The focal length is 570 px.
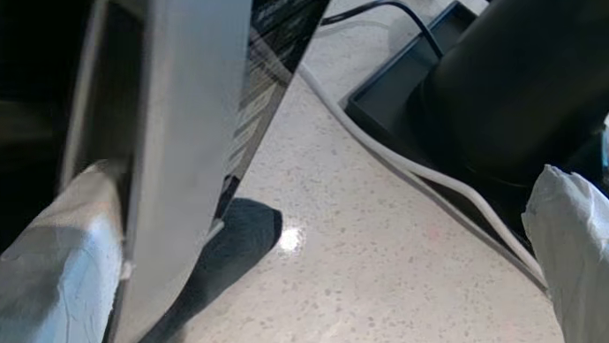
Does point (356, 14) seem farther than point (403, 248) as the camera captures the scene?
Yes

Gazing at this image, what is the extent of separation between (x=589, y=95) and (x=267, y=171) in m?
0.218

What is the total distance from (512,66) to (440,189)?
0.106 m

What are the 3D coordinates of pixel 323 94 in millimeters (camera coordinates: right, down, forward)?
(14, -62, 469)

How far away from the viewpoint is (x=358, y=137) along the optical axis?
17.87 inches

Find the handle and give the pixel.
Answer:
[87,85]

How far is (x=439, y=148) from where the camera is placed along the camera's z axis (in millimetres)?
448

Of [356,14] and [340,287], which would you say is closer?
[340,287]

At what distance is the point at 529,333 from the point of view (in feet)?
1.314

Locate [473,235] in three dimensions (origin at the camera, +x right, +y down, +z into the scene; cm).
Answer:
(12.8, 5.0, 43.5)

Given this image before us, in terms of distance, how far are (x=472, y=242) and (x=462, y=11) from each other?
262 mm

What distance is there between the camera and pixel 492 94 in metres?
0.405

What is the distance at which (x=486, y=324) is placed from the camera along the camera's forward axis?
39.0cm

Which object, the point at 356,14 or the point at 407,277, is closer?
the point at 407,277

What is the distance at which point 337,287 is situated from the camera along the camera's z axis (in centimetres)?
36.5

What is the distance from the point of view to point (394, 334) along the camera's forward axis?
358mm

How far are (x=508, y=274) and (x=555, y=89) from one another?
5.45 inches

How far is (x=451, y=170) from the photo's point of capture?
438mm
